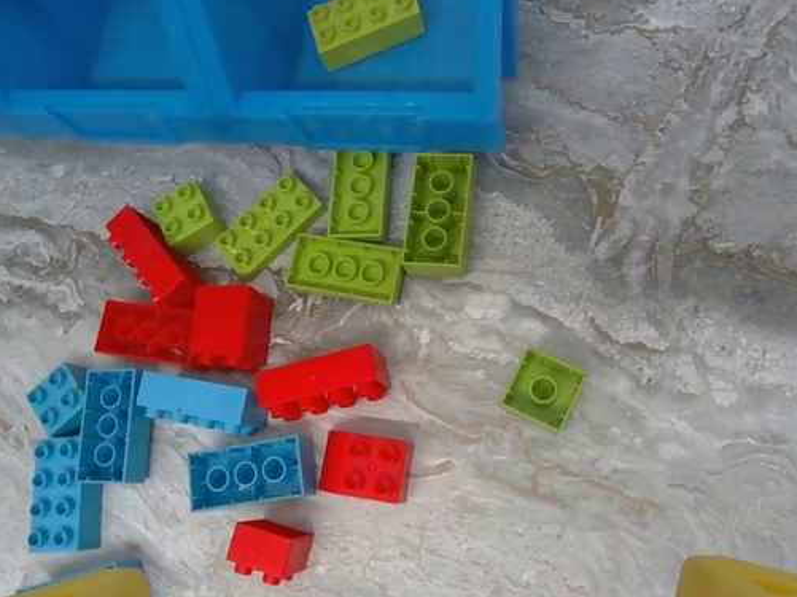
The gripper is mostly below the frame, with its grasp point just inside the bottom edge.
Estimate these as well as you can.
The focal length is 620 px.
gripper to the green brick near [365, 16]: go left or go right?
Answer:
From what I can see, left.
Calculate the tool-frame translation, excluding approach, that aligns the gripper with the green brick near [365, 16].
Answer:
The gripper should go 2.4 centimetres left and 9.8 centimetres up.
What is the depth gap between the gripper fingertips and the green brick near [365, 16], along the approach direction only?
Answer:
It's 34.4 centimetres.
